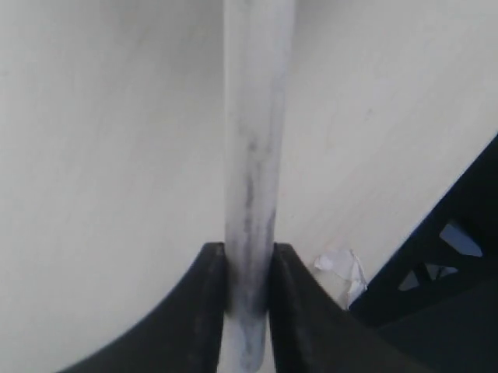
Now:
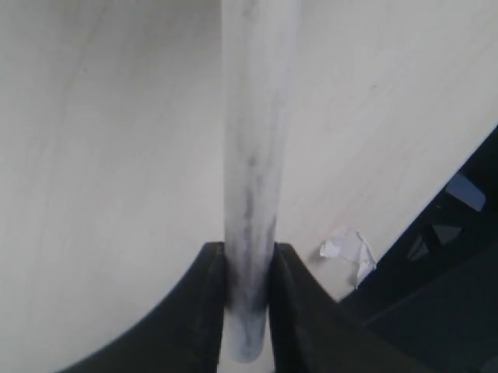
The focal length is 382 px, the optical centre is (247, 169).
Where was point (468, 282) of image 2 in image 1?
[456, 317]
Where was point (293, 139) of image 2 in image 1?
[298, 153]
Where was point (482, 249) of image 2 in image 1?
[470, 288]
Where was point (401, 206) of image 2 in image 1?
[391, 227]
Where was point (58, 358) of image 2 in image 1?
[55, 354]
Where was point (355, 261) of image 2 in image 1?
[348, 279]
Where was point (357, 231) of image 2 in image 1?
[350, 248]
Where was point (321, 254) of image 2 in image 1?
[316, 266]
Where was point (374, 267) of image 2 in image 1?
[365, 288]
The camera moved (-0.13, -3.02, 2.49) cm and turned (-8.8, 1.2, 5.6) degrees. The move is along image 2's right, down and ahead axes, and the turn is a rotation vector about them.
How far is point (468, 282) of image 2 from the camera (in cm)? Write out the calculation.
Match in image 1: (456, 317)
Lens distortion: small
Without the rotation = (456, 317) rotated by (8.8, -1.2, -5.6) degrees = (447, 232)
Shift in y = 232 - 282 = -50 px
Pixels from centre = 232 - 169 = 63 px
Depth = (focal length * move down - pixels from centre * move ahead) / shift = (382 * (-3.02) - 63 * 2.49) / (-50) = (-1153.64 - 156.87) / (-50) = -1310.51 / (-50) = 26.2 cm
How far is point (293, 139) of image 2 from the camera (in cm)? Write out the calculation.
Match in image 1: (298, 153)
Lens distortion: small
Without the rotation = (298, 153) rotated by (8.8, -1.2, -5.6) degrees = (286, 89)
Shift in y = 89 - 139 = -50 px
Pixels from centre = 89 - 169 = -80 px
Depth = (focal length * move down - pixels from centre * move ahead) / shift = (382 * (-3.02) - (-80) * 2.49) / (-50) = (-1153.64 - (-199.2)) / (-50) = -954.44 / (-50) = 19.1 cm
